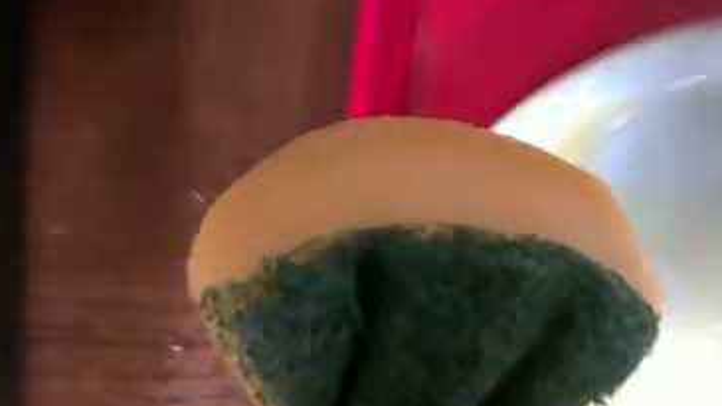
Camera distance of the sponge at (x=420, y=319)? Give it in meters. Approximately 0.065m
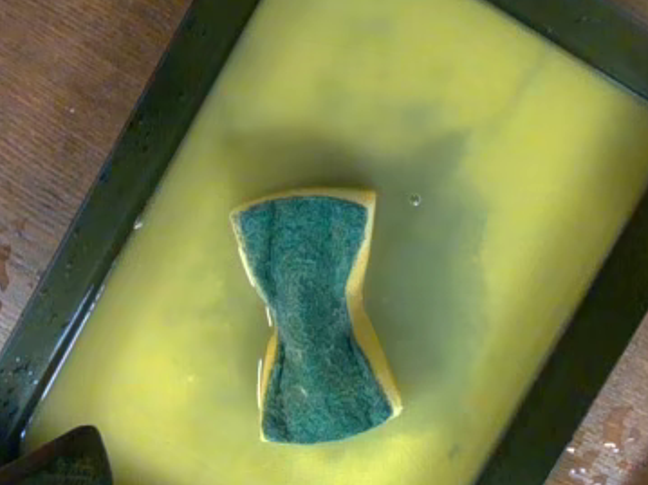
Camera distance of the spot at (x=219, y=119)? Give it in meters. Approximately 0.238m
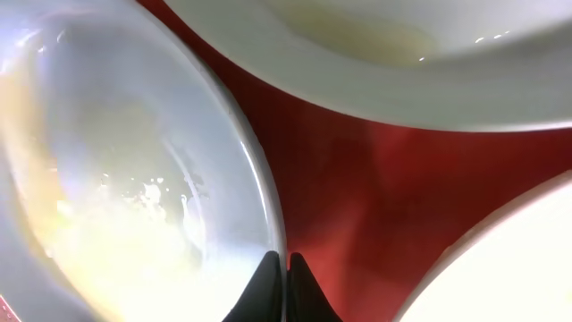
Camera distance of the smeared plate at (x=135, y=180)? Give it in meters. Approximately 0.121m
